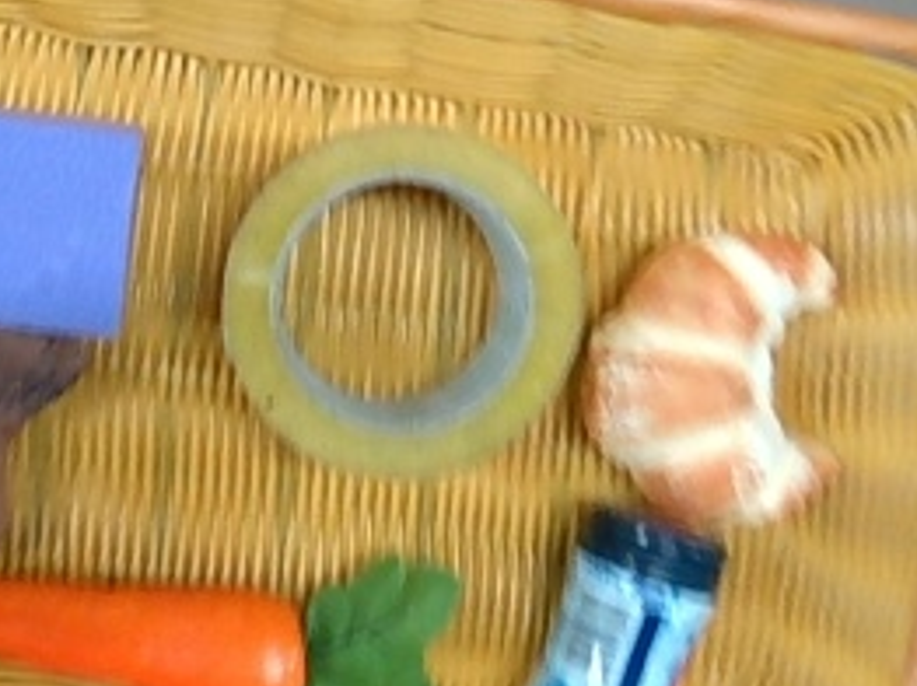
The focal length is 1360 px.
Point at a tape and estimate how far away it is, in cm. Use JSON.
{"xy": [400, 302], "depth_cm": 46.0}
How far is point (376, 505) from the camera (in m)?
0.47
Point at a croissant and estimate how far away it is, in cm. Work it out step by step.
Location: (712, 372)
Edge pixels: (699, 533), (710, 235)
Size in pixels = √((710 − 699)² + (533 − 235)²) = 298 px
Real size ≈ 9.8 cm
Depth = focal length × real size ÷ size in pixels = 1360 × 9.8 ÷ 298 = 44.7 cm
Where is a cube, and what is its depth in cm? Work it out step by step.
Location: (33, 222)
Edge pixels: (17, 331), (40, 115)
Size in pixels = √((40 − 17)² + (331 − 115)²) = 217 px
Real size ≈ 6.3 cm
Depth = focal length × real size ÷ size in pixels = 1360 × 6.3 ÷ 217 = 39.5 cm
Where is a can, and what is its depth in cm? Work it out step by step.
Location: (621, 638)
Edge pixels: (554, 619), (683, 662)
Size in pixels = √((683 − 554)² + (662 − 619)²) = 136 px
Real size ≈ 4.3 cm
Depth = focal length × real size ÷ size in pixels = 1360 × 4.3 ÷ 136 = 43.0 cm
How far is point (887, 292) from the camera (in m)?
0.43
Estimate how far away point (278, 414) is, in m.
0.43
